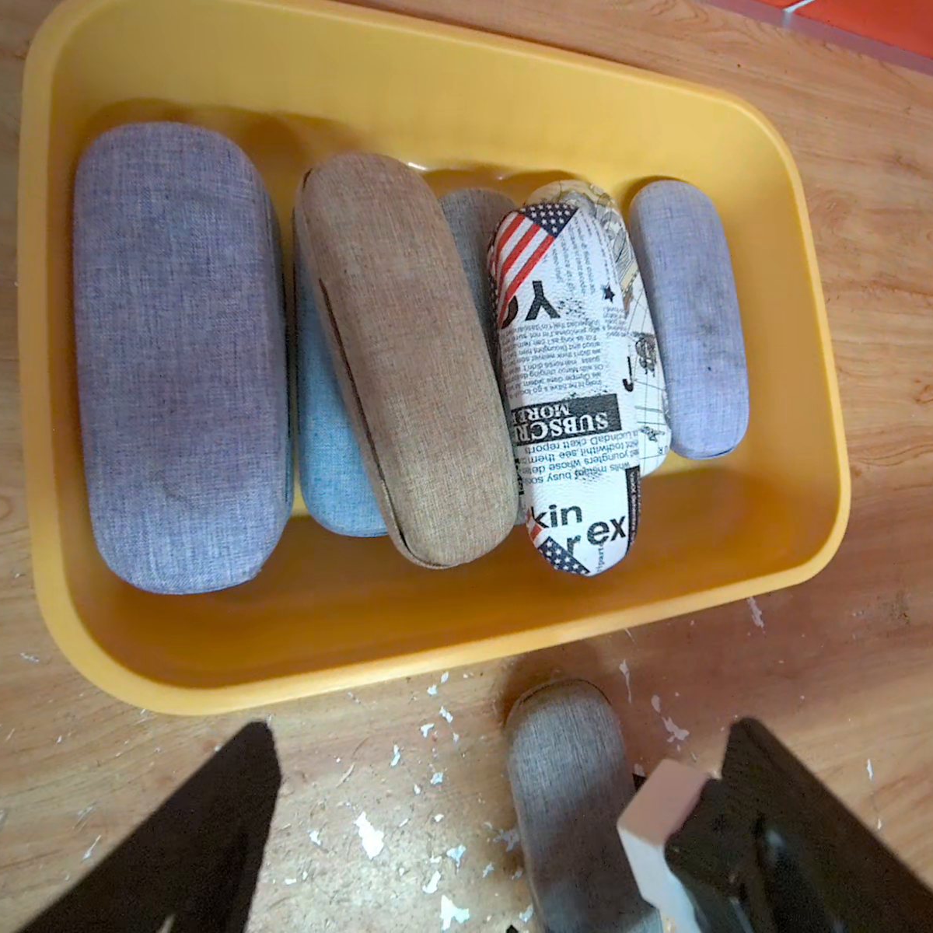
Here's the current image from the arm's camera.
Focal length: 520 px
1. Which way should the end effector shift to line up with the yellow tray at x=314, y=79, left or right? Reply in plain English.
To bring the tool in line with the yellow tray, nudge it left.
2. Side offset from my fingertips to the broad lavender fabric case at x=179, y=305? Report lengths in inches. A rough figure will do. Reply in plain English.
The lateral offset of the broad lavender fabric case at x=179, y=305 from the gripper fingertips is 4 inches to the left.
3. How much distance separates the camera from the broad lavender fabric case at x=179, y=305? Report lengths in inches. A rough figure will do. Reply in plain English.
In this image, the depth of the broad lavender fabric case at x=179, y=305 is roughly 7 inches.
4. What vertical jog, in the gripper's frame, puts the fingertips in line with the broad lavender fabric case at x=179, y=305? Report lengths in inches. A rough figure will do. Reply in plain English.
On the wrist cam picture, the broad lavender fabric case at x=179, y=305 is away from where the fingers aim, vertically, by 2 inches up.
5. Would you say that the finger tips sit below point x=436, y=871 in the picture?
No.
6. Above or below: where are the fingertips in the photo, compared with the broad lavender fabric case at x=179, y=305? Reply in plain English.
In the photo, the fingertips are below the broad lavender fabric case at x=179, y=305.
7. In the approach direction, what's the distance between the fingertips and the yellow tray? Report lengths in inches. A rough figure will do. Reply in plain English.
In the gripper's forward direction, the gap from the tips to the yellow tray measures 8 inches.
